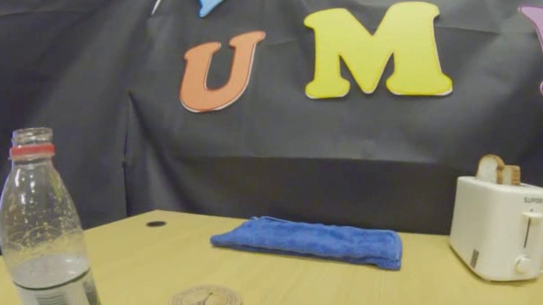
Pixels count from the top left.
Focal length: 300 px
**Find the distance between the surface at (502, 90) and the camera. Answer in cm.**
46.2 cm

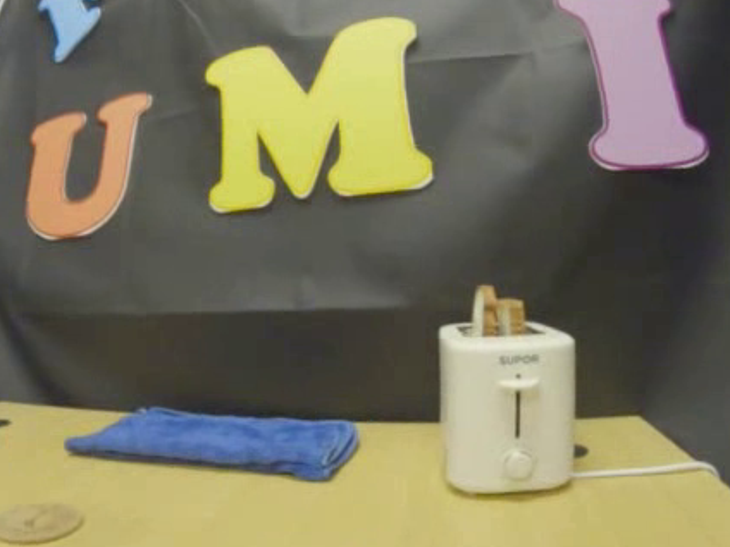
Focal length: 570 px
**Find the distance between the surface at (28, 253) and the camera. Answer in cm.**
95.3 cm

